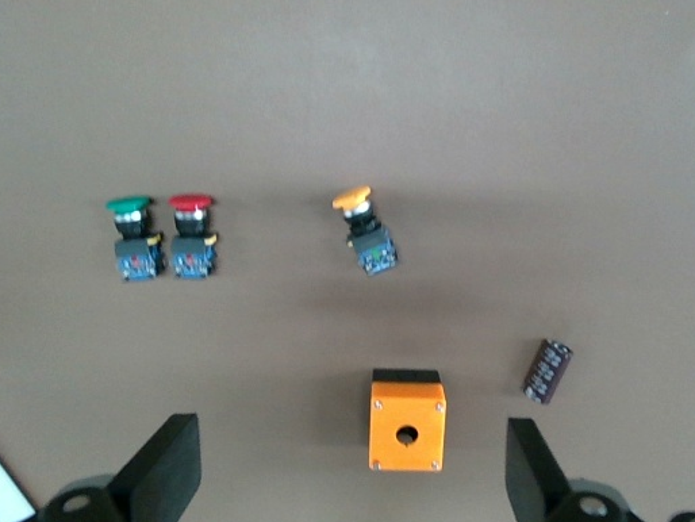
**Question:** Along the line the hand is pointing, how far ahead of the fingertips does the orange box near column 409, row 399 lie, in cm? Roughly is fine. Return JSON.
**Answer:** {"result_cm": 32}

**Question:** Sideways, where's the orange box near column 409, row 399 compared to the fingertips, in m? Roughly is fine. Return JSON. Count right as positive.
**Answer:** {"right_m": 0.03}

